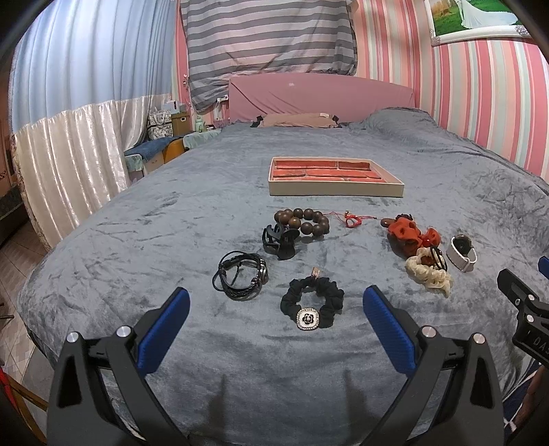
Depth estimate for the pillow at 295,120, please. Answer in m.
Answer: 1.734 m
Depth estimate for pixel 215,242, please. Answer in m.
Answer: 0.330 m
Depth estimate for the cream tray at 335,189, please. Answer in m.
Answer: 0.451 m
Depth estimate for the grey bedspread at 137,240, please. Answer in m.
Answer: 0.335 m
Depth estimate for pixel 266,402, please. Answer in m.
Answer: 0.132 m
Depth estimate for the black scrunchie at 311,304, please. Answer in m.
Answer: 0.223 m
